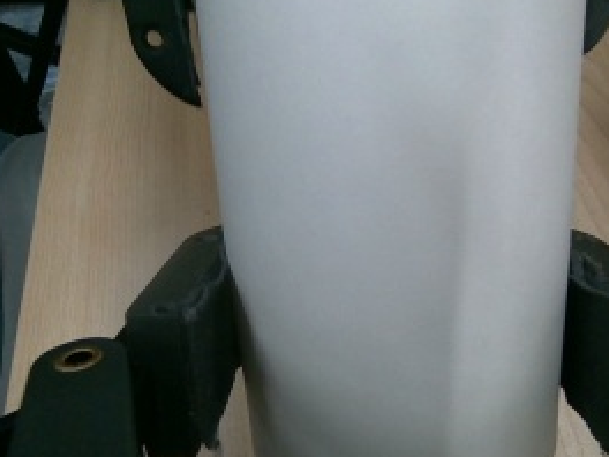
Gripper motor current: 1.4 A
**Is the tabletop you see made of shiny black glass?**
No, the tabletop is light brown with a wood grain.

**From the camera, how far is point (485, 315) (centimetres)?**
6.7 centimeters

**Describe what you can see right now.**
A smooth, pale grey-white cylindrical object fills the middle of my view between dark gripper parts, with a light wood-grain surface behind it.

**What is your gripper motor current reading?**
1.4 A

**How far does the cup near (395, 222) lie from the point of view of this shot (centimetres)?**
6.3 centimeters

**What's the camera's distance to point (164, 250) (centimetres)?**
20.7 centimeters

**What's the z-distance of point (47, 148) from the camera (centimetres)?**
24.9 centimeters

